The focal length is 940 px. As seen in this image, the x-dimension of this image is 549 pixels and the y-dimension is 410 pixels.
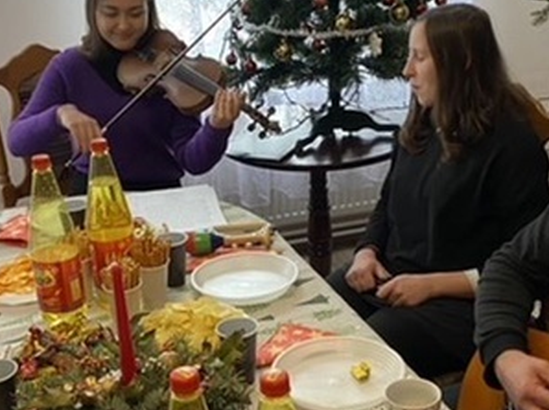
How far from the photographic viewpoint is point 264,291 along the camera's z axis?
1721mm

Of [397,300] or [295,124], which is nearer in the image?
[397,300]

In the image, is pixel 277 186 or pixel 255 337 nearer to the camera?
pixel 255 337

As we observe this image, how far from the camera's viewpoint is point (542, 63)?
12.7 ft

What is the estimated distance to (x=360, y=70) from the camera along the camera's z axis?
9.66 ft

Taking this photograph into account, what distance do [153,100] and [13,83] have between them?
1.81 feet

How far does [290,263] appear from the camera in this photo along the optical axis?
6.00 feet

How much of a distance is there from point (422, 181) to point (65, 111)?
957 mm

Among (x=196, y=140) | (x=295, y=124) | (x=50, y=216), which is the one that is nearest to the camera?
(x=50, y=216)

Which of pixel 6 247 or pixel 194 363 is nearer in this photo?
pixel 194 363

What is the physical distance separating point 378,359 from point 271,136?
163 centimetres

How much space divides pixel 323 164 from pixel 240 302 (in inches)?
44.0

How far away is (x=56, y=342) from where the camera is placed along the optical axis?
126 cm

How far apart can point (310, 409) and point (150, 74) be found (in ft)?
4.80

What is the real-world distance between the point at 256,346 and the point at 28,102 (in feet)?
5.38

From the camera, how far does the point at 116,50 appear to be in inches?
103

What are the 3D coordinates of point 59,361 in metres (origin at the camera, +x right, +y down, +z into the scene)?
(-0.27, 0.20, 1.20)

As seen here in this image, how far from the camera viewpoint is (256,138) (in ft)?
9.86

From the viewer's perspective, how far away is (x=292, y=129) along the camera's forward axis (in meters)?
3.10

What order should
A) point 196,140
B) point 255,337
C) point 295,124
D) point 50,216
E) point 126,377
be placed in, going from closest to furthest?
1. point 126,377
2. point 255,337
3. point 50,216
4. point 196,140
5. point 295,124

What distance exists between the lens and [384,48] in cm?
287

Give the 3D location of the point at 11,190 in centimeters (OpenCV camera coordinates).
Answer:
(-80, -4, 287)

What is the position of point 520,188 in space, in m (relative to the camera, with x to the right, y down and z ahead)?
(0.53, -0.04, 2.02)
